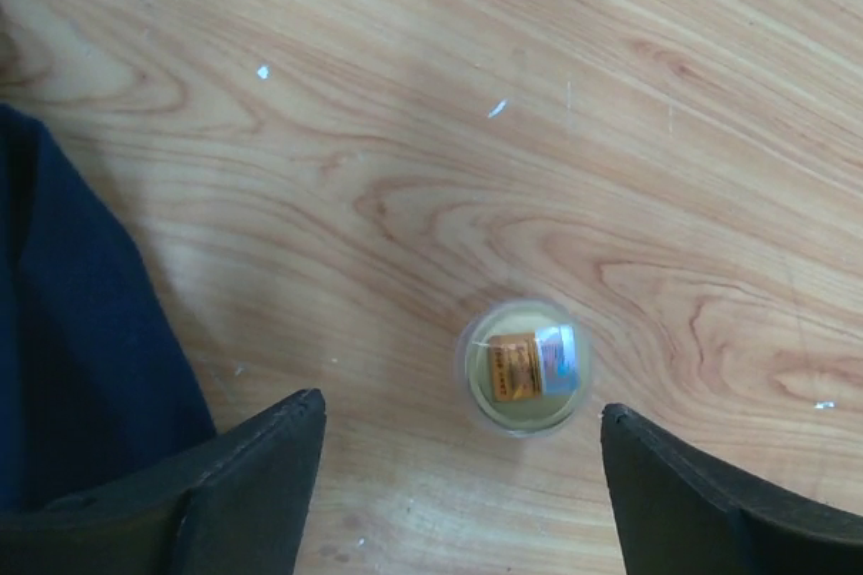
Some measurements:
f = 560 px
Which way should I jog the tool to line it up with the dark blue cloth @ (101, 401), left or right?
Left.
